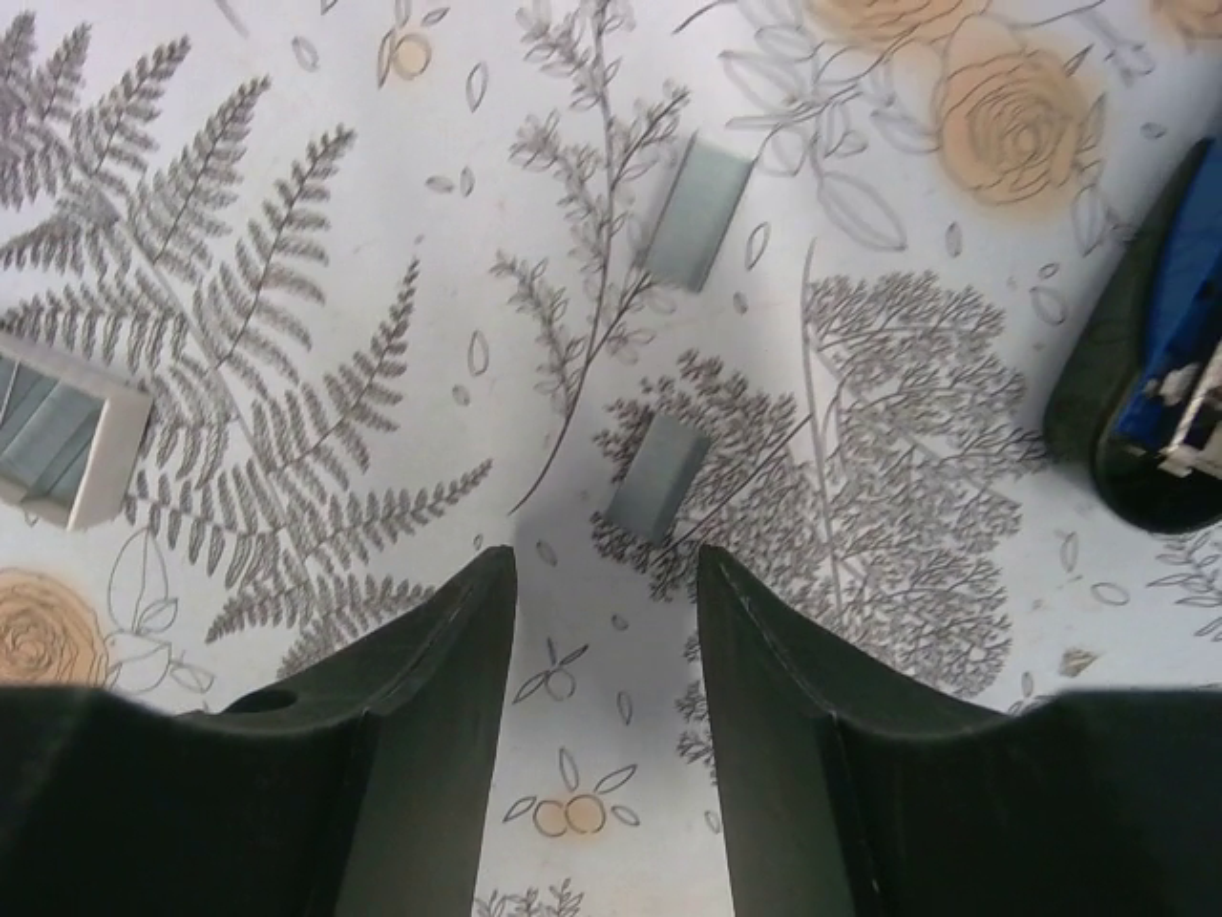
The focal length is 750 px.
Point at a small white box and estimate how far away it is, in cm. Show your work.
Position in the image: (104, 447)
Edges: (31, 510), (81, 360)
Size in the image = sqrt((81 - 31)^2 + (510 - 360)^2) = 158 px
Actual size: about 3.3 cm
Distance from the camera = focal length * actual size / size in the image = 750 * 3.3 / 158 = 15.7 cm
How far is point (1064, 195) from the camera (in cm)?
13.9
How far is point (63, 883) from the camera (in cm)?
3.3
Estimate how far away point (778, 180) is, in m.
0.143
